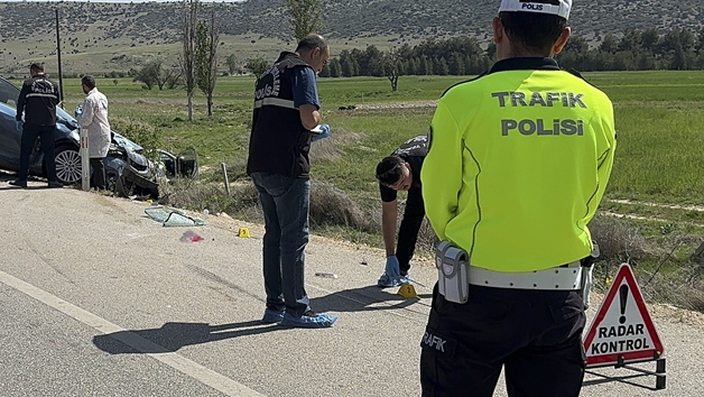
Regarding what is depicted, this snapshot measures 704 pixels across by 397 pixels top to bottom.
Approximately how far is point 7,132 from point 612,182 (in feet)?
37.0

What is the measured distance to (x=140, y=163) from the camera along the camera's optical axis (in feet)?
48.7

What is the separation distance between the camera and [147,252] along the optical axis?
938cm

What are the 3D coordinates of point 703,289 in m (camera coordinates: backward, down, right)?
(-8.26, 0.72, 2.73)

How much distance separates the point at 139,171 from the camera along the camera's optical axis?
14.7 metres

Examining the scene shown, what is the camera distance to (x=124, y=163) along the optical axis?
569 inches

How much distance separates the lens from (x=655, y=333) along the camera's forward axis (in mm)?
5746

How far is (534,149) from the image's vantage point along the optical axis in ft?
9.85

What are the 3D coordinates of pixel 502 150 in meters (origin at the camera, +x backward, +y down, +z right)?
(-2.99, -0.14, 0.43)

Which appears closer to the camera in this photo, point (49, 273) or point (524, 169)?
point (524, 169)

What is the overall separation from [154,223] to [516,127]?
8.65m

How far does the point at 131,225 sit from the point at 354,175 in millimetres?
10184

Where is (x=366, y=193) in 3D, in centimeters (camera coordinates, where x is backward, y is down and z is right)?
(-1727, -8, 22)

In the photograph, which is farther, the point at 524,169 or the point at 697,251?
the point at 697,251

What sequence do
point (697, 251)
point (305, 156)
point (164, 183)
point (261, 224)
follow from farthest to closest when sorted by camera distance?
point (164, 183), point (261, 224), point (697, 251), point (305, 156)

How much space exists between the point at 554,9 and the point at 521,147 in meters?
0.44

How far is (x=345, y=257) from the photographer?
973 centimetres

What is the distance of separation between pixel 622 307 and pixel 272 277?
2.29 meters

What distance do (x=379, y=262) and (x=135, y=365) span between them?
13.3 feet

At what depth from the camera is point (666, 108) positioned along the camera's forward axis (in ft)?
154

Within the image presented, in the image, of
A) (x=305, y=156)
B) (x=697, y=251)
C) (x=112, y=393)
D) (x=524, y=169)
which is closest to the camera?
(x=524, y=169)

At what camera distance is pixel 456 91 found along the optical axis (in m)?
3.05

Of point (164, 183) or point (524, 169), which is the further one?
point (164, 183)
